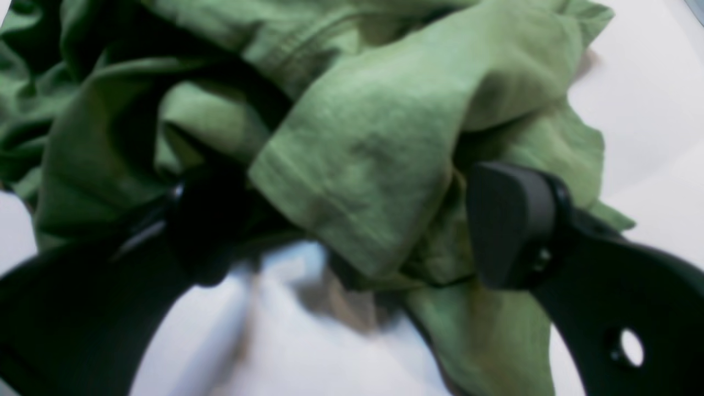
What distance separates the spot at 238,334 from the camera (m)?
0.132

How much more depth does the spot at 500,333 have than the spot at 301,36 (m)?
0.044

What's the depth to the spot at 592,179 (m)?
0.144

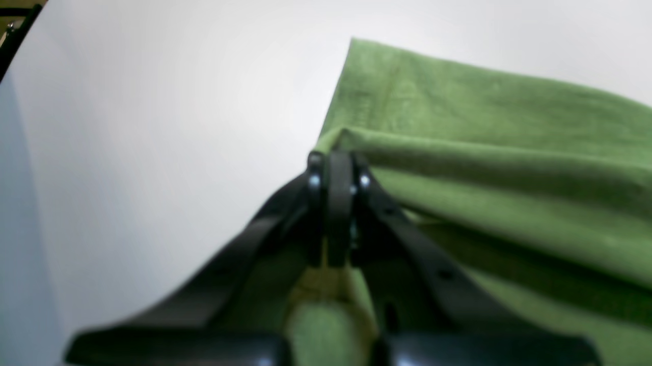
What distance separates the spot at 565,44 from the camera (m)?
0.155

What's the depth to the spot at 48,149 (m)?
0.158

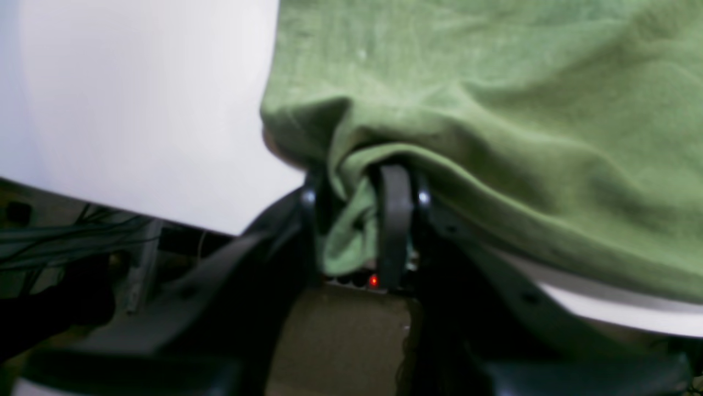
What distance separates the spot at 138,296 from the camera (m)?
0.925

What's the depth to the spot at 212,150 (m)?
0.115

